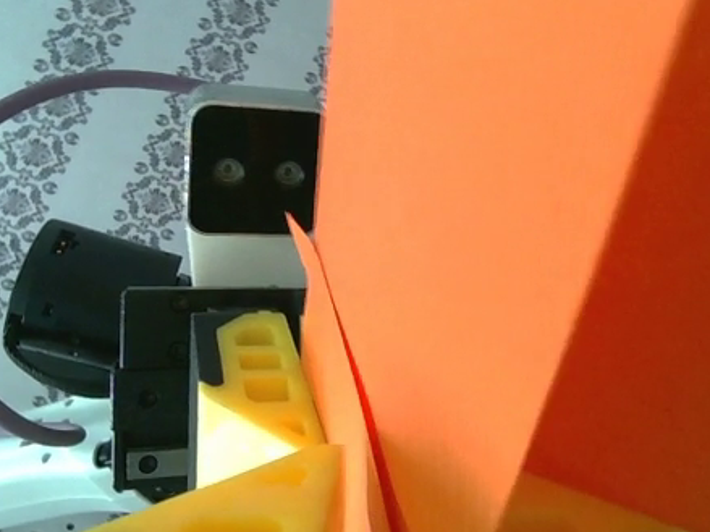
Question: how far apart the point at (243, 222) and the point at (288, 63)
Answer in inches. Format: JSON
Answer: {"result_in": 23.0}

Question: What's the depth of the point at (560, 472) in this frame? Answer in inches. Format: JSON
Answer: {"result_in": 2.7}

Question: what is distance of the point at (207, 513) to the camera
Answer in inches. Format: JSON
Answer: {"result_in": 2.8}

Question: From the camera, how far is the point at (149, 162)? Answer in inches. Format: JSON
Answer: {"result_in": 26.8}

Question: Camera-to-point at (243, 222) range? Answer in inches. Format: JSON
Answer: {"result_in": 7.2}

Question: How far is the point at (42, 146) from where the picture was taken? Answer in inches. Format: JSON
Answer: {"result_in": 25.6}

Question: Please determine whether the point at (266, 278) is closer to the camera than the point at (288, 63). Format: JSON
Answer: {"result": true}

